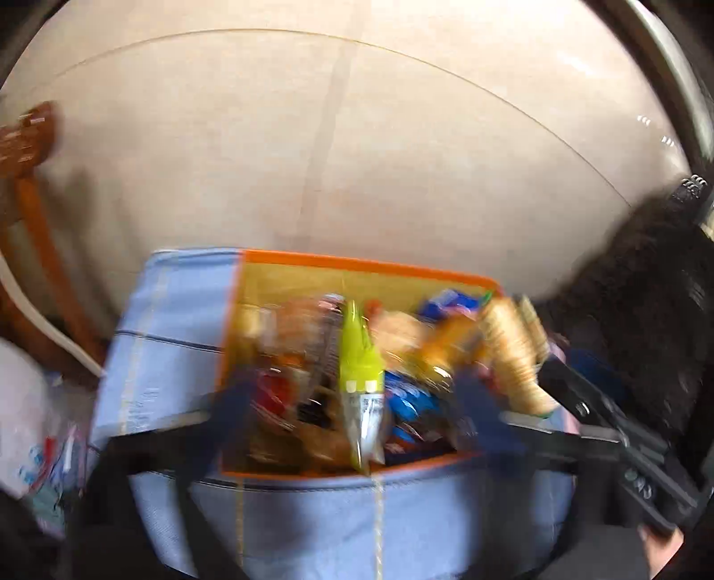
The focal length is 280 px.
Please tell me the depth of the blue cloth at (313,527) as seen from the camera. -> 22.2 centimeters.
From where this photo was taken, how far away is the spot at pixel (336,232)? -> 36.6 centimeters.
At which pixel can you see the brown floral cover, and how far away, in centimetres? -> I don't see the brown floral cover anywhere in the frame.
the depth at the orange snack box at (357,263)? -> 31.4 centimeters.
